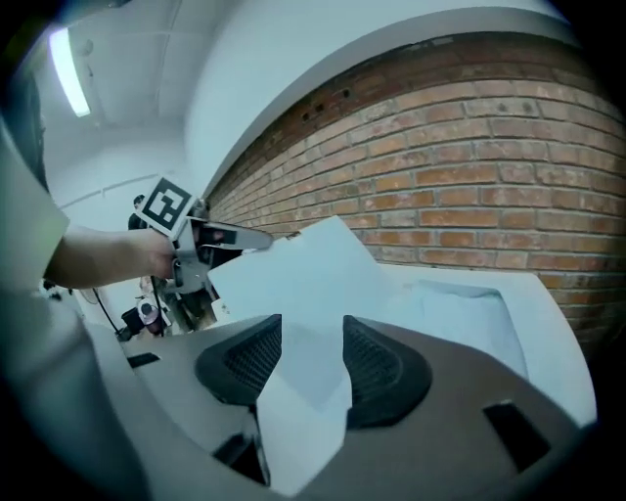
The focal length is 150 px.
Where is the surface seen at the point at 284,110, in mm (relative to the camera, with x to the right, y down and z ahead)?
(-123, -576, 484)

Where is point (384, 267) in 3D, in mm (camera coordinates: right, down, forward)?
(245, 70, 477)

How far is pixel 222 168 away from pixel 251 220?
457mm

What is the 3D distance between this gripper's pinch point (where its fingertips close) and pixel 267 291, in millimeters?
111

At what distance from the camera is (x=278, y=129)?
603 mm

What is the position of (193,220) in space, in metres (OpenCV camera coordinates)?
(-0.152, -0.034, 0.156)

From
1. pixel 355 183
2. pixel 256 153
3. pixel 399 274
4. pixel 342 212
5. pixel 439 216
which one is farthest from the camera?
pixel 256 153

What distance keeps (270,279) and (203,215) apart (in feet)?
0.459

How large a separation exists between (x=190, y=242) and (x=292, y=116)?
68.2 centimetres

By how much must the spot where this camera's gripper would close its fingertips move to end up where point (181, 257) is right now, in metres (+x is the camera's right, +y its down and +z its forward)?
(-0.171, -0.039, 0.054)

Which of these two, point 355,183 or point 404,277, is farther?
point 355,183

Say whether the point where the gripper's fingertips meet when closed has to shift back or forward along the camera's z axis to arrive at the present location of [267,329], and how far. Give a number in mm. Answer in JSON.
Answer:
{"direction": "back", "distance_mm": 22}

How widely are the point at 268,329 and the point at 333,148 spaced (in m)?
0.578

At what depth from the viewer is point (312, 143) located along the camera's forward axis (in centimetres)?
52.1

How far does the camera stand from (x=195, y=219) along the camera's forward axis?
0.157 m

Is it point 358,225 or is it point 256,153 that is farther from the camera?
point 256,153

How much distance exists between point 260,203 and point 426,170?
86.9 centimetres

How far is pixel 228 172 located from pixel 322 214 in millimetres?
1046

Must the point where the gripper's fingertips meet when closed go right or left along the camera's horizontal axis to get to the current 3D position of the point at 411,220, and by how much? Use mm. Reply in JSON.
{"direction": "right", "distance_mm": 303}

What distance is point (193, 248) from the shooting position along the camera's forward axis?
0.521ft

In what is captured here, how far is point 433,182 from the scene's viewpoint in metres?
0.320

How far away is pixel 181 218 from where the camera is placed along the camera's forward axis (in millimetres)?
145

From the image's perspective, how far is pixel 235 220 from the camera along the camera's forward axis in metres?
1.286

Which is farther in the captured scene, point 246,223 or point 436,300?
point 246,223

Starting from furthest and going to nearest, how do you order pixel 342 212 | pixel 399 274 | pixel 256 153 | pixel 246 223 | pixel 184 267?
1. pixel 246 223
2. pixel 256 153
3. pixel 342 212
4. pixel 399 274
5. pixel 184 267

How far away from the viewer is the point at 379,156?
0.392 metres

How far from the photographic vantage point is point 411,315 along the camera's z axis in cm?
26.0
